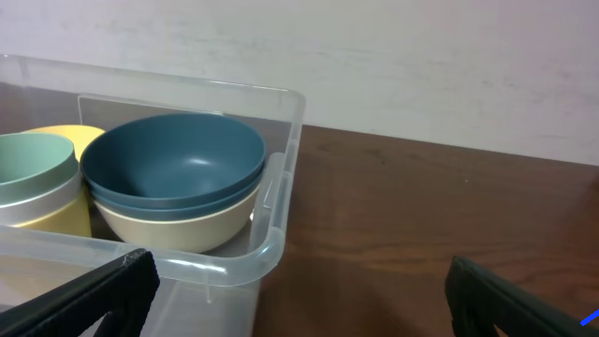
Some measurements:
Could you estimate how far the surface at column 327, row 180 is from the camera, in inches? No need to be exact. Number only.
18

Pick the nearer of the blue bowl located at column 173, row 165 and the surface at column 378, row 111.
blue bowl located at column 173, row 165

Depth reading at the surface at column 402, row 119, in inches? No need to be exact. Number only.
23

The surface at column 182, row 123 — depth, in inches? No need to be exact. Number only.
14

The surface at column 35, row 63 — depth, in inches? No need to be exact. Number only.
14

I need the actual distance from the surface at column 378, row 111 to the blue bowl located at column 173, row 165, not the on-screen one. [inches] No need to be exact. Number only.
15

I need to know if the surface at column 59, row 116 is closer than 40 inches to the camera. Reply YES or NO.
YES.

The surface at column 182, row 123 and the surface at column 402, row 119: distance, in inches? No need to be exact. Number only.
16

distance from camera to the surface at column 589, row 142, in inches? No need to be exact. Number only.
22

